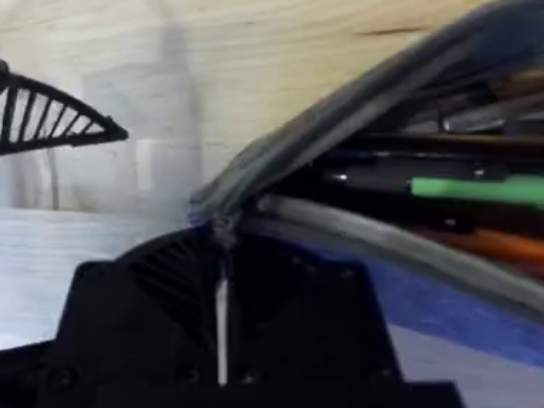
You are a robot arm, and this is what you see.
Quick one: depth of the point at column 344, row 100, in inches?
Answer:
7.8 in
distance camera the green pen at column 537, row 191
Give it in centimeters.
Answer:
20.6 cm
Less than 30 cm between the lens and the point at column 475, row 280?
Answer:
yep
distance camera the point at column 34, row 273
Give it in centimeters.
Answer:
34.0 cm
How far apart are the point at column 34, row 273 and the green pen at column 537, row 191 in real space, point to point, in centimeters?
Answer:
29.7 cm
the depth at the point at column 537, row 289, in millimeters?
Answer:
198 mm
